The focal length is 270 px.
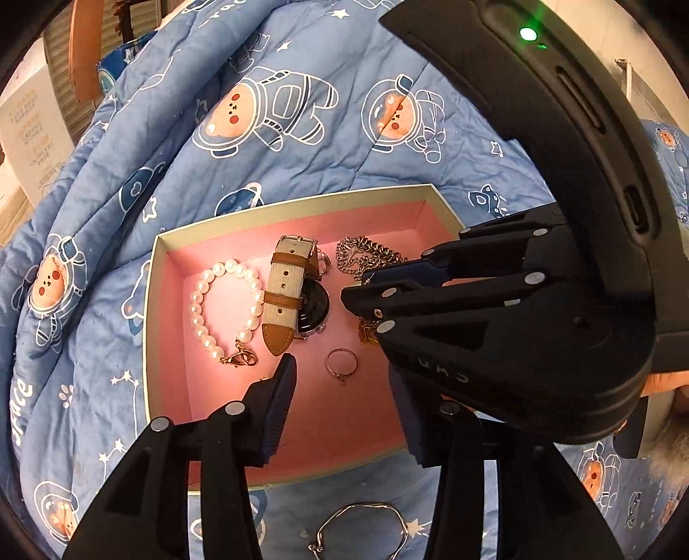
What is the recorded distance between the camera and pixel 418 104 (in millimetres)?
202

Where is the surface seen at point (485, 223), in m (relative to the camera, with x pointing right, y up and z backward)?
(0.078, 0.037, -0.128)

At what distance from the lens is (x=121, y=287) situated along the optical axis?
155 mm

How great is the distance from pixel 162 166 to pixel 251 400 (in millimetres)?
203

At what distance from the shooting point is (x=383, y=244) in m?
0.20

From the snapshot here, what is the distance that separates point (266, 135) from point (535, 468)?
0.766 ft

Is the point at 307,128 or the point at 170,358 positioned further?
the point at 307,128

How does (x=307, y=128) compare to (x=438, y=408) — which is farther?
(x=307, y=128)

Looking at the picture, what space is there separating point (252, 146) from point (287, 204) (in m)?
0.07

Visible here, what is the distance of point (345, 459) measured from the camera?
122 mm

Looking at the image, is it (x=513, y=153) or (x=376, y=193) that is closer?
(x=376, y=193)

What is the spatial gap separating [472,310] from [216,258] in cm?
16.5

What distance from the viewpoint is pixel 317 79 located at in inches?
5.97

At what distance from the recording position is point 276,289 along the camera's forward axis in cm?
11.8

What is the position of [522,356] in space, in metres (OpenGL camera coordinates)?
(0.036, -0.013, -0.043)

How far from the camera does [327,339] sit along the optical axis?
161mm

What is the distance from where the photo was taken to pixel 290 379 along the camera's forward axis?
0.332 feet
